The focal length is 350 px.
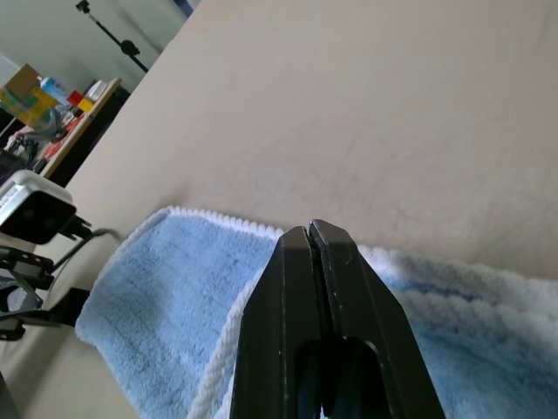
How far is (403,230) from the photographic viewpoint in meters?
0.144

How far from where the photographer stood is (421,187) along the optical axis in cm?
15.0

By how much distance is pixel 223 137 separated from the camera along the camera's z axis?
0.295 meters

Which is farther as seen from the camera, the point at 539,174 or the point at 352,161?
the point at 352,161

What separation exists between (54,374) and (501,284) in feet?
1.021

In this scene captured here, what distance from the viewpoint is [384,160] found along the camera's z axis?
171 millimetres

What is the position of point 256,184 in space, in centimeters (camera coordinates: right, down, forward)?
(-1.3, -1.6, 22.6)

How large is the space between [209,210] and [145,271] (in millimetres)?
62

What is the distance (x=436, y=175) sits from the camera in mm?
148

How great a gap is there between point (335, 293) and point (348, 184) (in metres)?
0.118

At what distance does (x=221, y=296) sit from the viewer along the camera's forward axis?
180mm

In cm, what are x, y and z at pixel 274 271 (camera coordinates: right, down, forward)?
(0.0, 1.3, 7.3)

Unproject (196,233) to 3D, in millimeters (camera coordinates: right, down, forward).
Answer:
(-52, 16, 227)

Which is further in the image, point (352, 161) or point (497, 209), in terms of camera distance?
point (352, 161)

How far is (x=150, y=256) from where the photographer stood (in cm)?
24.7

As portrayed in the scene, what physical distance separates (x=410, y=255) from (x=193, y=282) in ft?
0.407

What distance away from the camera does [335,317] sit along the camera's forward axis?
0.202 feet

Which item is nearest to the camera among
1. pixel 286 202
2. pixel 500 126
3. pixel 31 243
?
pixel 500 126

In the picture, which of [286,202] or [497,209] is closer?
[497,209]

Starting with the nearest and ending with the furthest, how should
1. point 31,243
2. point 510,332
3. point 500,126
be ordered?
point 510,332 → point 500,126 → point 31,243

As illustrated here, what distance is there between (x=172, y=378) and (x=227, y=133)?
7.59 inches

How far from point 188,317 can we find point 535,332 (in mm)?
152

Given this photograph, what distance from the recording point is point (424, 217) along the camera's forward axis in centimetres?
14.1
